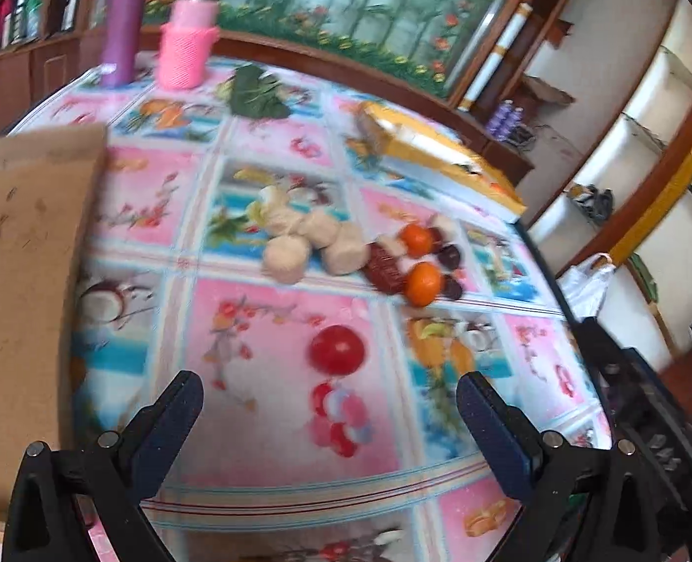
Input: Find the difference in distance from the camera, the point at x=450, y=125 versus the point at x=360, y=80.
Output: 22.0 cm
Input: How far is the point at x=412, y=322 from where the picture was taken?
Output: 23.3 cm
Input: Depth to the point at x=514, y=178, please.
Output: 149.0 cm
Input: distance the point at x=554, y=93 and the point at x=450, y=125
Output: 71.1 cm
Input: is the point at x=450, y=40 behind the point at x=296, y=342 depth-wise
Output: yes
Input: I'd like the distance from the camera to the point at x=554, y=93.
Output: 114.9 cm
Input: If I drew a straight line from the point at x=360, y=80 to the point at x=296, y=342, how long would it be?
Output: 130.2 cm
